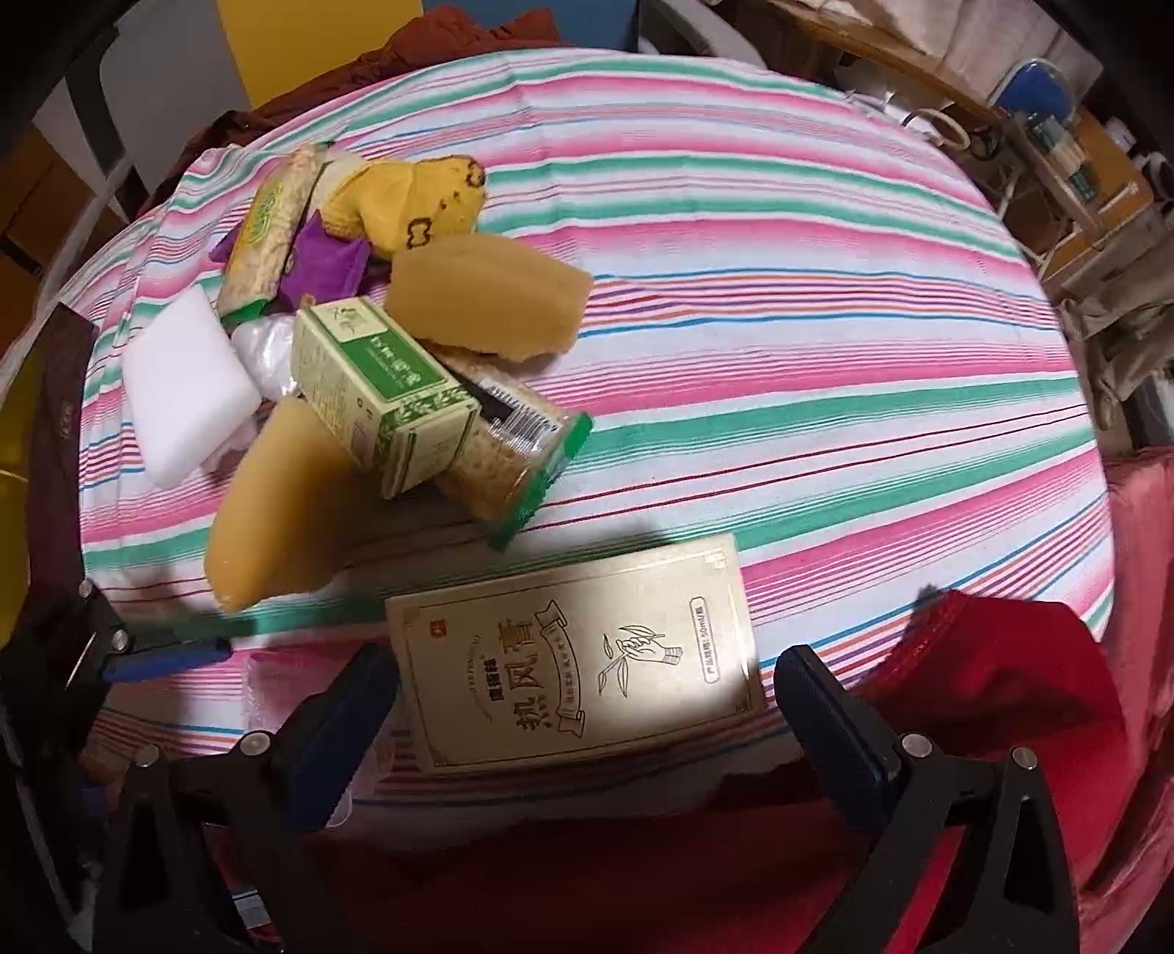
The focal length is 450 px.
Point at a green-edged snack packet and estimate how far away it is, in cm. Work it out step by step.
Position in the image: (523, 439)
Endpoints: (447, 496), (514, 378)
Size in the image = √((514 − 447)² + (496 − 378)²) = 136 px
Actual size ≈ 4.9 cm
Depth = focal length × actual size / size in the image = 450 × 4.9 / 136 = 16.2 cm
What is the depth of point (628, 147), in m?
0.207
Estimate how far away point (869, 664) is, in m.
0.156
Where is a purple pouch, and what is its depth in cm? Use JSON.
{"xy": [323, 266], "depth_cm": 15.4}
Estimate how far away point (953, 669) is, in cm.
13.5
